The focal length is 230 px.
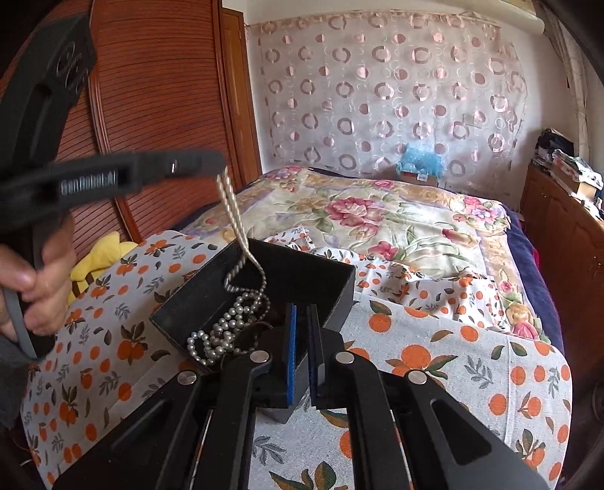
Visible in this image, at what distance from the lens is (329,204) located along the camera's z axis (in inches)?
41.71

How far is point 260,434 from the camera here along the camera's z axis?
0.133 meters

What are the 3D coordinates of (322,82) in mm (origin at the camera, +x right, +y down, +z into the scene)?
(181, -1418, 1532)

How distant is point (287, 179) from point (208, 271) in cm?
114.3

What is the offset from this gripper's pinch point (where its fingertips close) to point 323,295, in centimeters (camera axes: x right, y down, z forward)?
(1.9, 0.0, 7.7)

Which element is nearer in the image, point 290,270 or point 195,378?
point 195,378

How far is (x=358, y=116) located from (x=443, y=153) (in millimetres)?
747

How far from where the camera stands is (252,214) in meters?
0.963

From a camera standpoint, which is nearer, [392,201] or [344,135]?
[392,201]

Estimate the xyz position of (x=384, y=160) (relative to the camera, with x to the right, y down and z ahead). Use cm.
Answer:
(69.7, -78.8, 174.2)

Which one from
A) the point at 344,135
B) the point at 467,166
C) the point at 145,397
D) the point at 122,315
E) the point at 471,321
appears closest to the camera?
the point at 145,397

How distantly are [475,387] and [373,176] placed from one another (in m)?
1.959

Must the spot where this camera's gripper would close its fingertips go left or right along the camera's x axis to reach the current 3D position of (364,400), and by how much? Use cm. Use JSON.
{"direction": "right", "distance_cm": 1.7}

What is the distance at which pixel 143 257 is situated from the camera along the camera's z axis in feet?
1.103

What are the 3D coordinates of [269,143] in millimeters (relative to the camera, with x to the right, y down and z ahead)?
(-310, -1090, 2089)

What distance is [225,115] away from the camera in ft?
3.413

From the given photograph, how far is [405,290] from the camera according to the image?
534 mm

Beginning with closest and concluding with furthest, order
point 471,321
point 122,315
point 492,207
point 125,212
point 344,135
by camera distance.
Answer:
point 122,315
point 471,321
point 125,212
point 492,207
point 344,135

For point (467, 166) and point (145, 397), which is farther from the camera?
point (467, 166)

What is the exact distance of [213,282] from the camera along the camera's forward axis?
21.8 centimetres

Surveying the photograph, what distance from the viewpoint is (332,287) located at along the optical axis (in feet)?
0.648

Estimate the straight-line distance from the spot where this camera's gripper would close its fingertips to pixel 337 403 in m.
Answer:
0.066

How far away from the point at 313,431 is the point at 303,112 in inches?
83.99

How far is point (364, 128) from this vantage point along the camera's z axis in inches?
65.00

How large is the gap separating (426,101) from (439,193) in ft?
3.015

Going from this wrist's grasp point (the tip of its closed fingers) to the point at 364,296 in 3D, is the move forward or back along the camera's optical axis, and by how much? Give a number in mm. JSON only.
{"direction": "forward", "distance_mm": 101}

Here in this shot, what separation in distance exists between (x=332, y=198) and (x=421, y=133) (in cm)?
111.7
